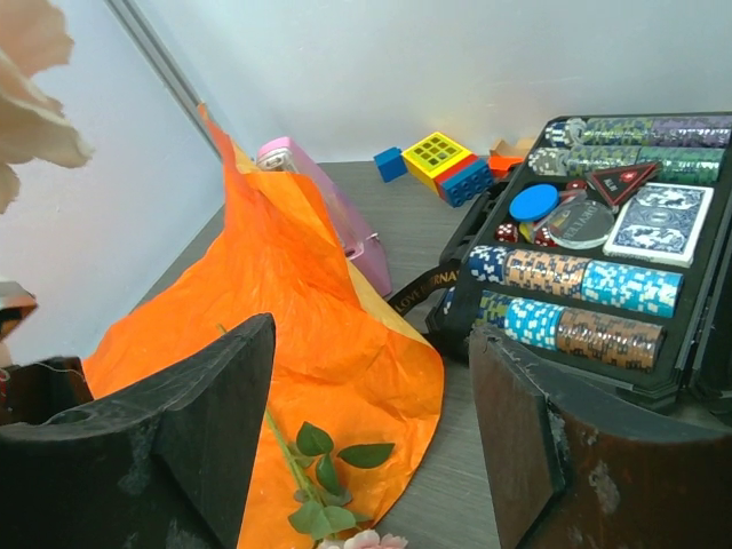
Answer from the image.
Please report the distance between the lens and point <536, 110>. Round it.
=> Roughly 62 centimeters
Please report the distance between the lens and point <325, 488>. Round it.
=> Roughly 43 centimeters
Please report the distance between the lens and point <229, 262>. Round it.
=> Roughly 74 centimeters
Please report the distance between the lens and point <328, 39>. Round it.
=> Roughly 69 centimeters
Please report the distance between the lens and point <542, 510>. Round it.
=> Roughly 8 centimeters
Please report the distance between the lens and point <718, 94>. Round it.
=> Roughly 51 centimeters
